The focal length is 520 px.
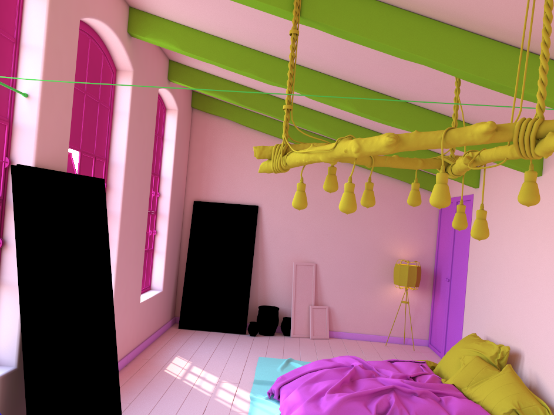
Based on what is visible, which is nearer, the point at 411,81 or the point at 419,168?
the point at 419,168

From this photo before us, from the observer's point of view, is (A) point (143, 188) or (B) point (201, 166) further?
(B) point (201, 166)

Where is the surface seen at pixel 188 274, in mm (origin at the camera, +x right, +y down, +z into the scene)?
(-1530, 1156, 8945)

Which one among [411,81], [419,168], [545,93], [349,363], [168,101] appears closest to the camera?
[545,93]

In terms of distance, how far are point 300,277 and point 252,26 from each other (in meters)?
5.07

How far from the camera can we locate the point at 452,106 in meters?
5.15

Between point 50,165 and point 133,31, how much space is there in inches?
86.8

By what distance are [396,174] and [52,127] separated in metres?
6.27

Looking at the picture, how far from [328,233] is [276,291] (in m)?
1.37

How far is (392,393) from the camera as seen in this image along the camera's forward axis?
15.8ft

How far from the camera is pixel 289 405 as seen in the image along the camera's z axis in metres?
5.04

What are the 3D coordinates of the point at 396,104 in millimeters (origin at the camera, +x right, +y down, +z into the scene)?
(1261, -1087, 5520)

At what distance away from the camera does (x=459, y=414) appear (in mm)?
4717

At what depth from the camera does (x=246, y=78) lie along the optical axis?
6984mm

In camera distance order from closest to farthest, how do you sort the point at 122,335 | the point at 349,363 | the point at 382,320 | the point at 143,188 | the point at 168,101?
1. the point at 349,363
2. the point at 122,335
3. the point at 143,188
4. the point at 168,101
5. the point at 382,320

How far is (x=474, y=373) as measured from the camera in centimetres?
541

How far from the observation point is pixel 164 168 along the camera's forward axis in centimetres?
825

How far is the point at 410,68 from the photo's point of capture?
4551mm

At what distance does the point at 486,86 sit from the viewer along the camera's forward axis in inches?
143

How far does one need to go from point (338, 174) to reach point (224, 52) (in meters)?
4.12

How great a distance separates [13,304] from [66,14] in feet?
7.58

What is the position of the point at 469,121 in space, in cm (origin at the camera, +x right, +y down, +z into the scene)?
(199, -89, 544)

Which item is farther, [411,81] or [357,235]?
[357,235]
